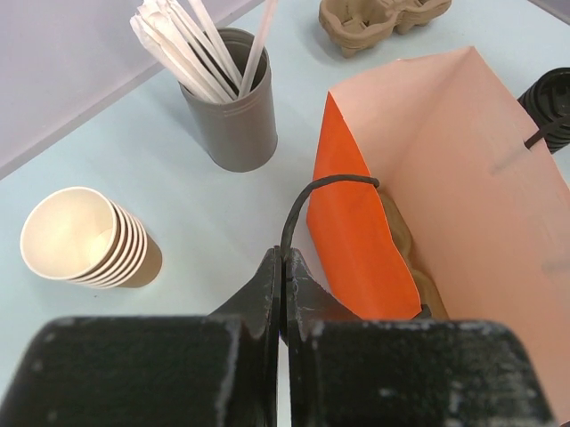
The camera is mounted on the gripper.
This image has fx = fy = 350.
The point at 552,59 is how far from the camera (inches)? 22.2
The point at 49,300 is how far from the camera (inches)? 17.5
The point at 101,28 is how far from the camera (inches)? 19.2
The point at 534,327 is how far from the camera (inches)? 10.1
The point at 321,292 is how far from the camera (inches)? 3.8
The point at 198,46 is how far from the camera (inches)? 15.4
